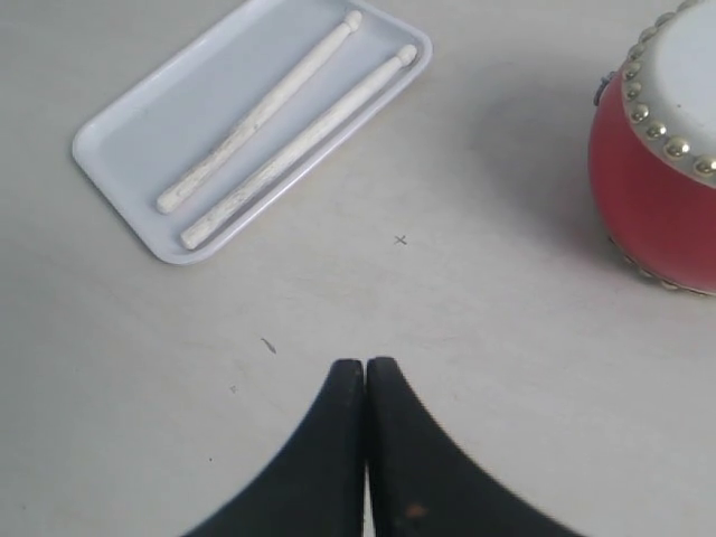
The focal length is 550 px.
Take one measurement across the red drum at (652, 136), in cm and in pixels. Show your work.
True size: about 12.0 cm
Edges: (652, 26), (652, 274)
Size in pixels = 274 - 26 = 248 px
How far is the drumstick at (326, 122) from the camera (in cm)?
41.4
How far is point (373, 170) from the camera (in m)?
0.388
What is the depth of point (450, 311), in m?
0.323
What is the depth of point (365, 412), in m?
0.098
